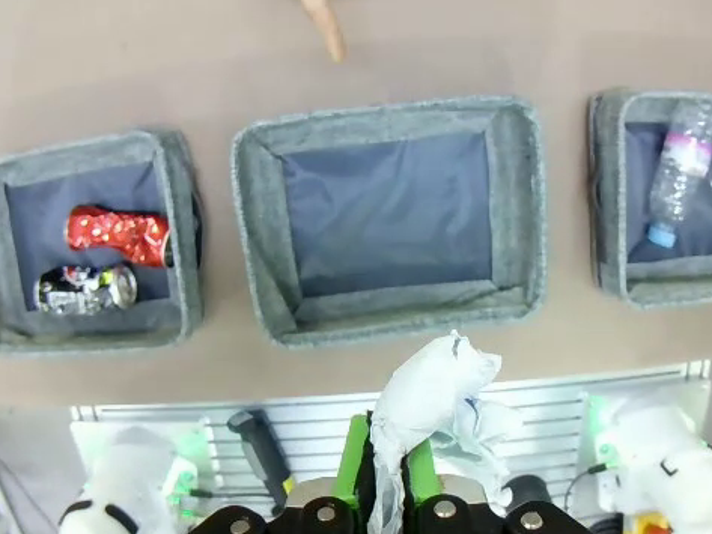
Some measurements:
The range from the camera to the wad located at [437, 393] is 0.127 m.
The scene depth at the point at [23, 327] is 0.604 m.
Seen from the camera, the point at [402, 95] lies at a depth of 0.548 m.
From where the picture was taken, the point at [125, 137] is about 0.486 m away.
The distance from the wad located at [437, 393] to the point at [125, 137] is 0.460 m.
